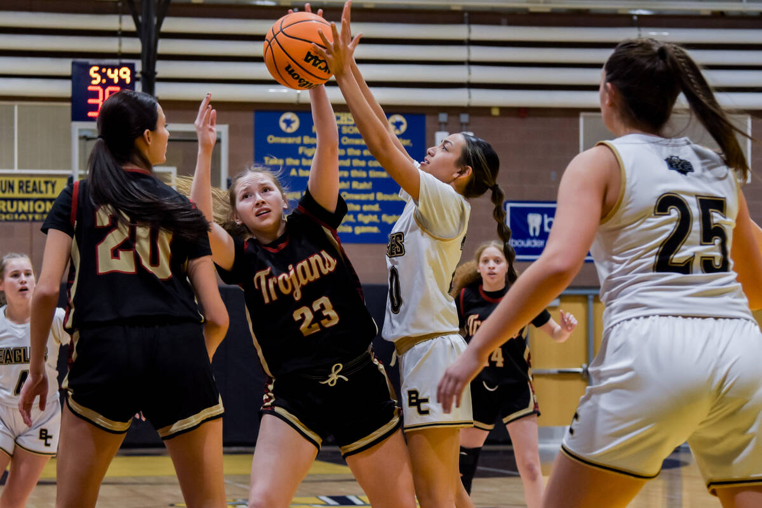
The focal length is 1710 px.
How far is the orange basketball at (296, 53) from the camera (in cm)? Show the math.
Endpoints: (297, 11), (297, 90)
Physical span ≈ 31.7 cm
Apparent span = 90 - 11 = 79 px
Distance = focal length · physical span / apparent span = 1710 · 31.7 / 79 = 686.2 cm
